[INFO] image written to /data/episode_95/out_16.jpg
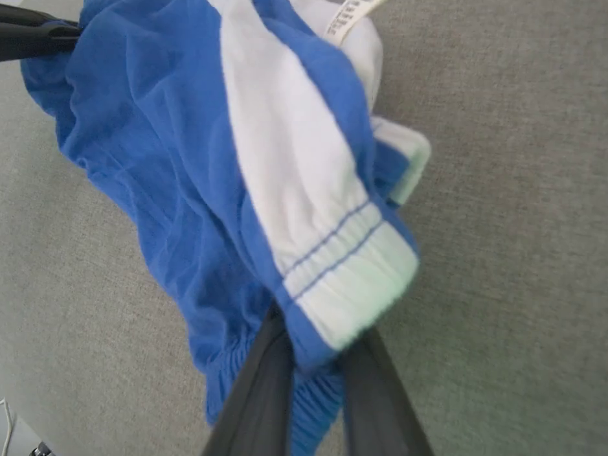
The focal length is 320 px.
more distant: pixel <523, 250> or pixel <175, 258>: Pixel <175, 258>.
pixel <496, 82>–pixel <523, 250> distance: 3.1 inches.
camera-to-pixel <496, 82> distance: 5.5 inches.
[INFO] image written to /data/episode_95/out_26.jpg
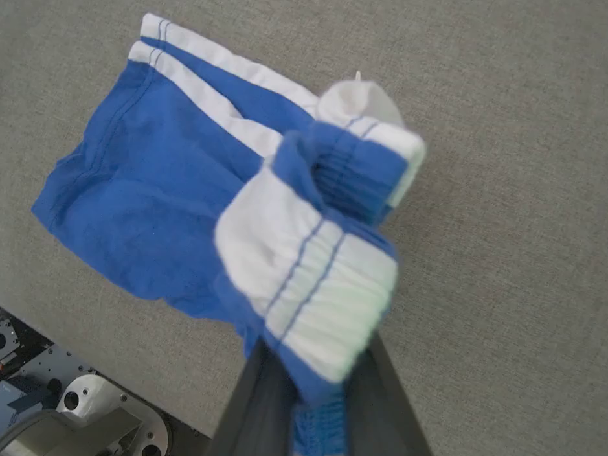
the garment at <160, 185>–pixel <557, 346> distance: 11.1 inches.
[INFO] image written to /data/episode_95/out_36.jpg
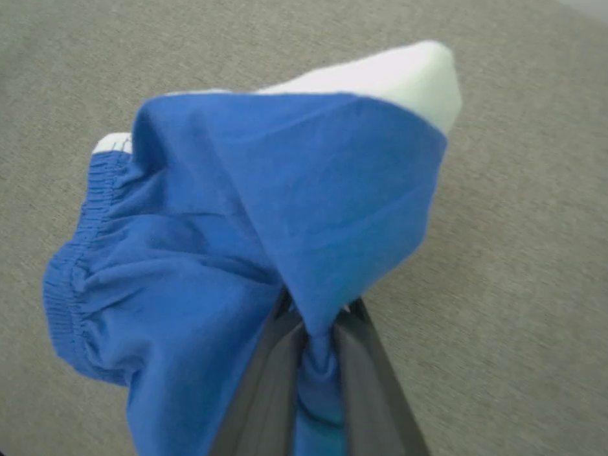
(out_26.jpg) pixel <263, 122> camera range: 8.7 inches.
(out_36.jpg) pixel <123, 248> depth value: 5.1 inches.
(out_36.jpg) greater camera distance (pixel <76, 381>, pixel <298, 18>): Pixel <298, 18>.
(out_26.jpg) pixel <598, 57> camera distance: 8.1 inches.
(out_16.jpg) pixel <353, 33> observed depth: 5.1 inches.
